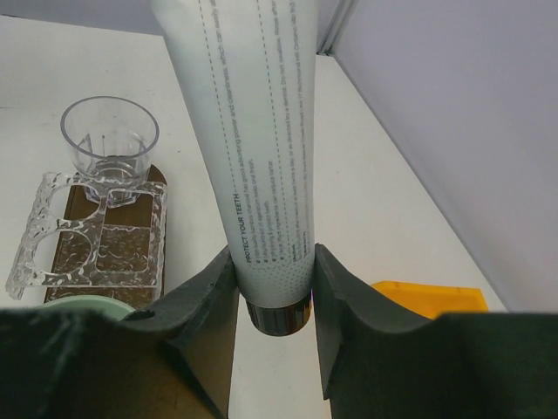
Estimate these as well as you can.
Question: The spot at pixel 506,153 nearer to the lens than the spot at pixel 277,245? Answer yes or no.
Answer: No

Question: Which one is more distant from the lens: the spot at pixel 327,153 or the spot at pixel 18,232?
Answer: spot at pixel 327,153

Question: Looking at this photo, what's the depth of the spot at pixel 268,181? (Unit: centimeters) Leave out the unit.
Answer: 9.6

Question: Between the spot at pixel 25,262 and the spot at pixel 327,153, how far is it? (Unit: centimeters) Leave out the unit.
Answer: 46.3

